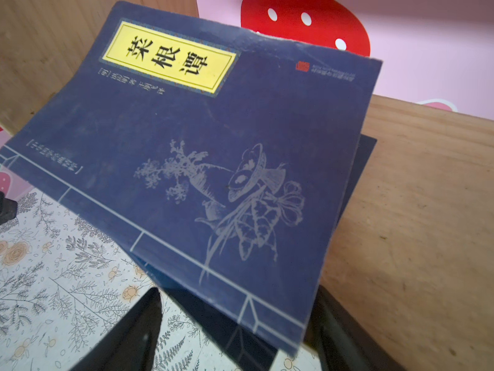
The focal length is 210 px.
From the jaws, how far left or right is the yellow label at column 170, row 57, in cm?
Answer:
left: 4.3 cm
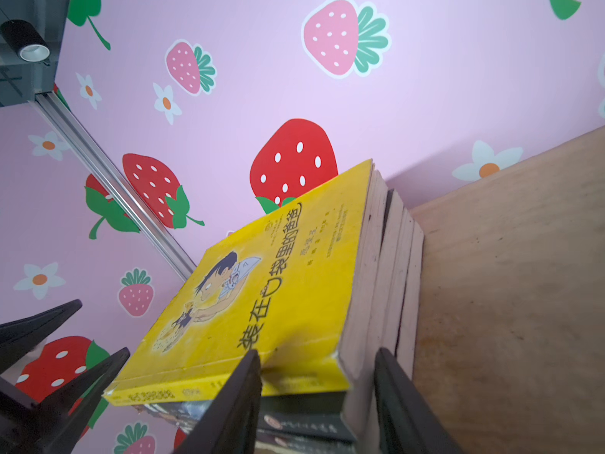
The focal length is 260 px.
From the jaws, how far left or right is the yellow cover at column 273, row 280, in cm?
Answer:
left: 2.5 cm
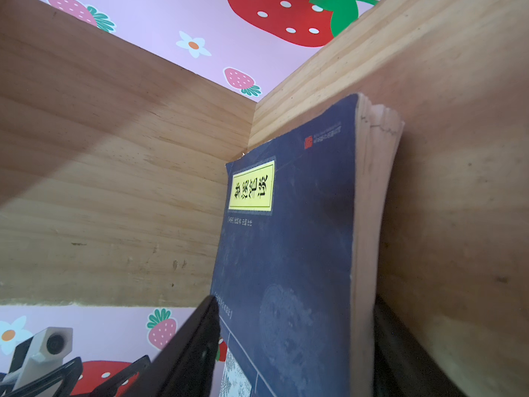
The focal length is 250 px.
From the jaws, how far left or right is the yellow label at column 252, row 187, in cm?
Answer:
left: 2.9 cm
